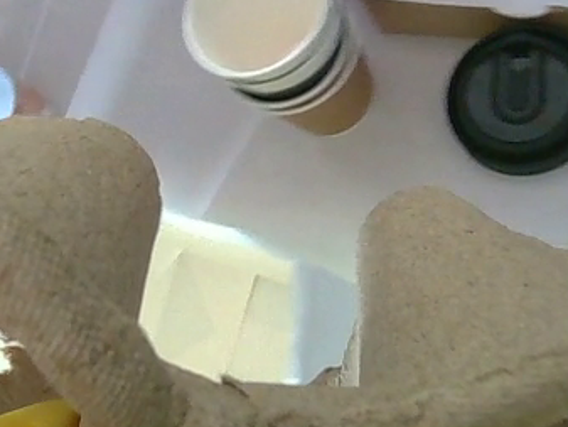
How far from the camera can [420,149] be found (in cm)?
47.4

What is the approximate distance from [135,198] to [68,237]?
0.052 feet

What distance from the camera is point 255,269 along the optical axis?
504 millimetres

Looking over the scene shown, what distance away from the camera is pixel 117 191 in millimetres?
83

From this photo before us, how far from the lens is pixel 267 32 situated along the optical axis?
14.40 inches

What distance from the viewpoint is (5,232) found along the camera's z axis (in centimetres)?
5.9

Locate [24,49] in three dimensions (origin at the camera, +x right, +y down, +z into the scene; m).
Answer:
(-0.267, -0.169, 0.653)

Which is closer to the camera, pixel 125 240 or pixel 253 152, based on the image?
pixel 125 240

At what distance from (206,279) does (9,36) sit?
362mm

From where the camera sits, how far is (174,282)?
20.81 inches

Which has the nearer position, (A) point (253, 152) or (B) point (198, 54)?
(B) point (198, 54)

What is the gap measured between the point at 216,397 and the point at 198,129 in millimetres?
490

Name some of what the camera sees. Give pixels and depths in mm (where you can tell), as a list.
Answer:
- brown pulp cup carrier (12, 194)
- takeout coffee (525, 98): 412 mm

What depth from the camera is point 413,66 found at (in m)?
0.488

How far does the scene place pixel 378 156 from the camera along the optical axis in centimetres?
48.5

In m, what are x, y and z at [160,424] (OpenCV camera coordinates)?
(-0.013, 0.022, 0.070)

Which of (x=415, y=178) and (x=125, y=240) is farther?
(x=415, y=178)

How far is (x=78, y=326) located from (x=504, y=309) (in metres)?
0.048
